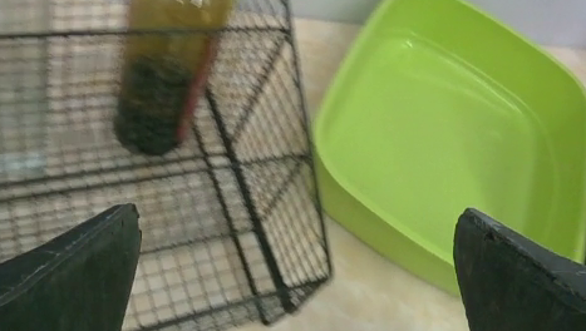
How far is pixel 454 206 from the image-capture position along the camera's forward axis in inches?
23.09

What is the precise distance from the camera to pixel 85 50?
0.518m

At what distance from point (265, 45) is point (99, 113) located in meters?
0.189

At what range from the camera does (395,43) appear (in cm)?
67.8

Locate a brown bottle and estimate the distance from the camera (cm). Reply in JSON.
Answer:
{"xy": [171, 39], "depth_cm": 33.4}

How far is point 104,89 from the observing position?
506mm

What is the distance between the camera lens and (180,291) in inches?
17.05

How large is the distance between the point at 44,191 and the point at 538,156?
1.800ft

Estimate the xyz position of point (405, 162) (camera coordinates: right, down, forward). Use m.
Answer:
(0.122, -0.004, 0.589)

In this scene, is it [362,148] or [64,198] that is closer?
[64,198]

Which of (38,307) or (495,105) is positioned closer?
(38,307)

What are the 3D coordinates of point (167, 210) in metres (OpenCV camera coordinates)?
(-0.108, 0.038, 0.466)

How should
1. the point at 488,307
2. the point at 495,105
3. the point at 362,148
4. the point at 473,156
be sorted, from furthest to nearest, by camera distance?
the point at 495,105 → the point at 473,156 → the point at 362,148 → the point at 488,307

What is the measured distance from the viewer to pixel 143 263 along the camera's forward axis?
1.421 feet

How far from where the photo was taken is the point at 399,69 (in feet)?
2.194

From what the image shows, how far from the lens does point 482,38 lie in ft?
2.212

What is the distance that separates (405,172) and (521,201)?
5.83 inches

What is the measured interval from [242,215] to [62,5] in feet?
0.929
